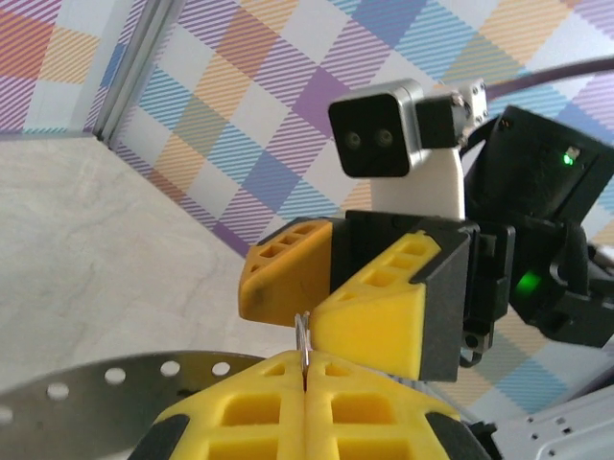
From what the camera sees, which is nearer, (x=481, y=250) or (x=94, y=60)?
(x=481, y=250)

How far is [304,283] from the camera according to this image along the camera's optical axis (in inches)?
7.01

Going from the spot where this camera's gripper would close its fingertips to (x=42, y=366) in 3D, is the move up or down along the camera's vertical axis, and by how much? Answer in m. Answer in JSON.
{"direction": "down", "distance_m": 0.087}

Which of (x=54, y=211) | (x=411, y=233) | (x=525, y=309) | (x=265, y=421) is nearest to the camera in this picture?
(x=265, y=421)

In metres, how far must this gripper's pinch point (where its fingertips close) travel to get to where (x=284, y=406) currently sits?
0.03

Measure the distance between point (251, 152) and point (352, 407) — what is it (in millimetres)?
677

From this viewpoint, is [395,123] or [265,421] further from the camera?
[395,123]

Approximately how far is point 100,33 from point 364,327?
27.94 inches

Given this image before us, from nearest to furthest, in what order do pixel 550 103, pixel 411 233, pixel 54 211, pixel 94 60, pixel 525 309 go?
pixel 411 233 → pixel 525 309 → pixel 54 211 → pixel 550 103 → pixel 94 60

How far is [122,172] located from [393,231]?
609 mm

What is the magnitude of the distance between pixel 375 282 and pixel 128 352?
356 millimetres

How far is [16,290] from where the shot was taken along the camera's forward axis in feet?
1.24

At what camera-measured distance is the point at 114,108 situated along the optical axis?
0.73 metres

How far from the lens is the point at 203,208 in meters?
0.77

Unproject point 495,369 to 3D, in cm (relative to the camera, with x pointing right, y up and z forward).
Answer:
(36.0, -25.7, 69.3)

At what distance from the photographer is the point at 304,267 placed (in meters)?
0.18

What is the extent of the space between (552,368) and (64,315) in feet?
2.50

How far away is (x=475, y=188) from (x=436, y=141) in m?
0.08

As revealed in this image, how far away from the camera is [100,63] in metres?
0.66

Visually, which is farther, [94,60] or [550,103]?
[94,60]

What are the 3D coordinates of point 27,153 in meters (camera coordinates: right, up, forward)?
(-0.404, 0.114, 0.550)

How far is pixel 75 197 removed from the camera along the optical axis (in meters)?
0.54

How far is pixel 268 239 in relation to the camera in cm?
18.9

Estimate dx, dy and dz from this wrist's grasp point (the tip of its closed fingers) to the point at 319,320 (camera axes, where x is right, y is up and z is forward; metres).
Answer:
(0.005, 0.006, 0.029)

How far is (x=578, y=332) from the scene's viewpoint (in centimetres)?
23.4

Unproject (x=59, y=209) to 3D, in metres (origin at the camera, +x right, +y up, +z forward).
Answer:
(-0.324, 0.029, 0.502)

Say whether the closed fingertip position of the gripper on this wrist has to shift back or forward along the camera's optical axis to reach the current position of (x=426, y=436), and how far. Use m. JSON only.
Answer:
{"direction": "back", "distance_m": 0.035}
